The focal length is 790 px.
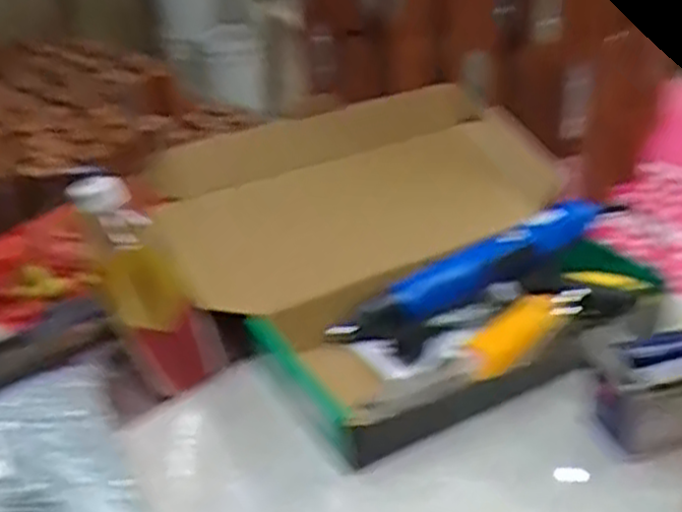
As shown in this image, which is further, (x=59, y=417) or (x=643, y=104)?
(x=643, y=104)

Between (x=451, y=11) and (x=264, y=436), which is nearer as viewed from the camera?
(x=264, y=436)

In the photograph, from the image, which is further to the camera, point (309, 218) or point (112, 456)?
point (309, 218)

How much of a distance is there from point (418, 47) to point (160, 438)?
0.545 m

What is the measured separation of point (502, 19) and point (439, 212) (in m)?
0.200

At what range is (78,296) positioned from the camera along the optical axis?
31.24 inches

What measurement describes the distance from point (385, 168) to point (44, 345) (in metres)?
0.360

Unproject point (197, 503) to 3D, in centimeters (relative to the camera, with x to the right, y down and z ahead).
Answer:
(-9.5, 16.5, 52.8)

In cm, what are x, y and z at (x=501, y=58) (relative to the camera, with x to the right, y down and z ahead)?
(16.0, -19.7, 79.1)

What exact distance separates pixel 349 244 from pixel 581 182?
0.259m

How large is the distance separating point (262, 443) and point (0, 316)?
0.364m

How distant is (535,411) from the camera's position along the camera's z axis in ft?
1.957

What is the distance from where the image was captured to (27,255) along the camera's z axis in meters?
0.823

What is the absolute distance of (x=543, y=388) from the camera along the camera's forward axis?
61.1 centimetres

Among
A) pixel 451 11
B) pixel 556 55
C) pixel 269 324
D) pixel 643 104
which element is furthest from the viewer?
pixel 643 104

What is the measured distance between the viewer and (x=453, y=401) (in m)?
0.581

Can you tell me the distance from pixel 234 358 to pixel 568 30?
1.433 feet

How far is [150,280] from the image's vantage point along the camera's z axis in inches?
26.01

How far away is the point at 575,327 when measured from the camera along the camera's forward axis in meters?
0.640

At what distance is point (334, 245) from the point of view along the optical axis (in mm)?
783

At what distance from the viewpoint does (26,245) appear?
0.815 m

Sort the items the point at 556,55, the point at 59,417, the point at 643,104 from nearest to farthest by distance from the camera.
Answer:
the point at 59,417 → the point at 556,55 → the point at 643,104

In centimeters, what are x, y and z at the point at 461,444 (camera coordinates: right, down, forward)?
(8.7, 13.6, 57.1)
